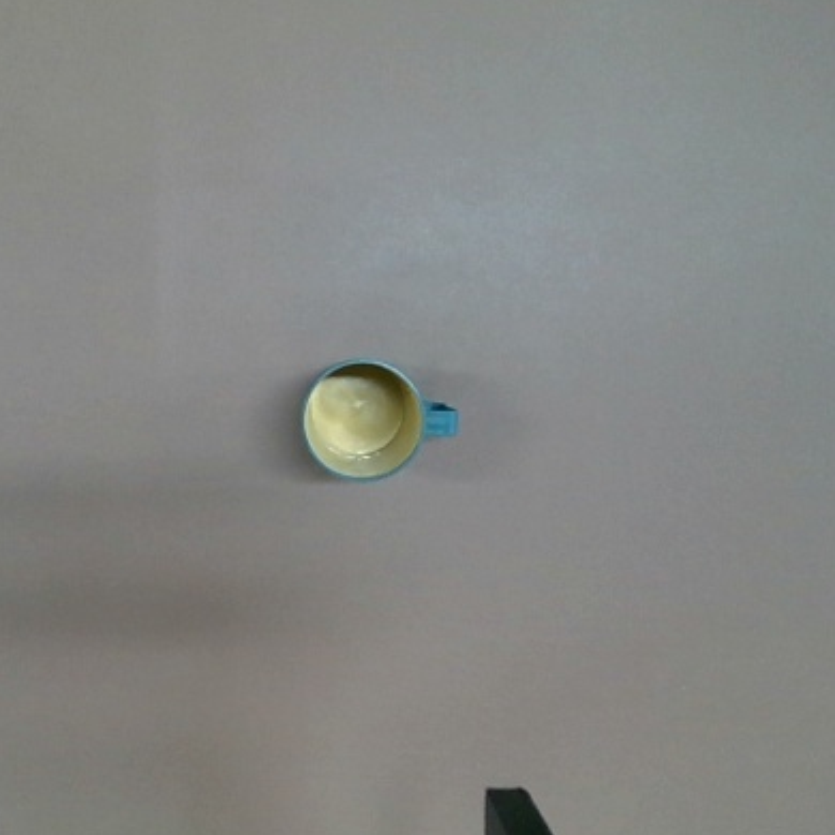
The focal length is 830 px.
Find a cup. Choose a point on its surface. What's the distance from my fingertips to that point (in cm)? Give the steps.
Where the fingertips would meet: at (242, 806), depth ~ 16.4 cm
Cup: at (365, 420), depth ~ 63.7 cm
Forward = object depth - fingertip depth = 63.7 - 16.4 = 47.3 cm
Right of the fingertips ~ 6.3 cm
Down from the fingertips ~ -12.4 cm
Total distance = sqrt(forward**2 + right**2 + down**2) = sqrt(47.3**2 + 6.3**2 + (-12.4)**2) = 49.3 cm
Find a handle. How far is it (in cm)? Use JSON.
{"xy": [442, 420], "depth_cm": 61.3}
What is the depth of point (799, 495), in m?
0.64
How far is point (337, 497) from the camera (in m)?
0.65
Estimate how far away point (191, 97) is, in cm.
59.8
